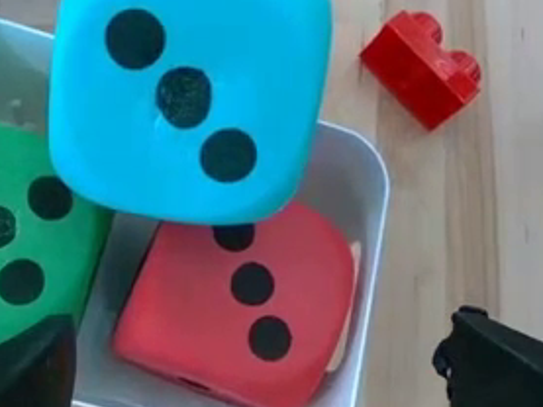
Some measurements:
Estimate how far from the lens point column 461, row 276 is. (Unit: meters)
0.372 meters.
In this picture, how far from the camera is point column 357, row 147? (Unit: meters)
0.282 meters.
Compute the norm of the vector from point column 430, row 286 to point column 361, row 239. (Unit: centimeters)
10.2 centimeters.
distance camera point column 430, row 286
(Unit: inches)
14.3 inches.
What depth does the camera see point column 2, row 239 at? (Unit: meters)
0.222 meters.
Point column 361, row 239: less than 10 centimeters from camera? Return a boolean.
False
